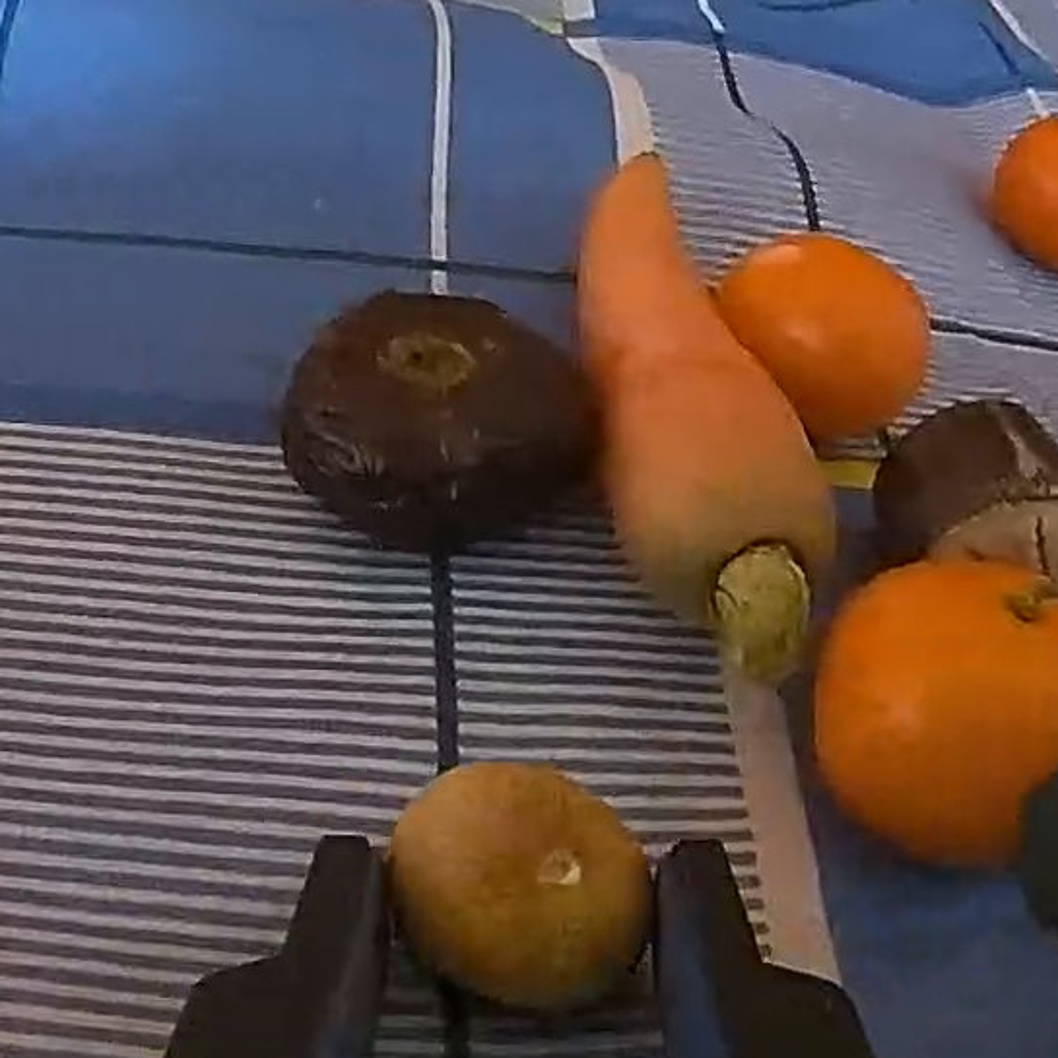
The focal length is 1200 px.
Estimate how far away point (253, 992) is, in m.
0.093
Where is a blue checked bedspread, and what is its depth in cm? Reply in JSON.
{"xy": [175, 142], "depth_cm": 21.8}
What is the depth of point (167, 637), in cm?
14.8
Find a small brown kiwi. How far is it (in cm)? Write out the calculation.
Pixel: (525, 909)
Edges: (518, 763), (518, 1012)
Span in pixels = 1012 - 763 = 249 px
Actual span: about 2.5 cm
Depth = focal length * actual span / span in pixels = 1200 * 2.5 / 249 = 12.0 cm
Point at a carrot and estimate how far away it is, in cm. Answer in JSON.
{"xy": [690, 414], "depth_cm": 15.9}
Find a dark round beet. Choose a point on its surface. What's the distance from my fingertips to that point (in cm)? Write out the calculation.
Where the fingertips would meet: pixel (508, 869), depth: about 13.1 cm
Dark round beet: pixel (437, 418), depth: about 15.7 cm
Ahead = object depth - fingertip depth = 15.7 - 13.1 = 2.6 cm
Right of the fingertips: about -0.9 cm
Down from the fingertips: about -5.3 cm
Total distance = sqrt(ahead^2 + right^2 + down^2) = sqrt(2.6^2 + (-0.9)^2 + (-5.3)^2) = 6.0 cm
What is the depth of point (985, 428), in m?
0.165
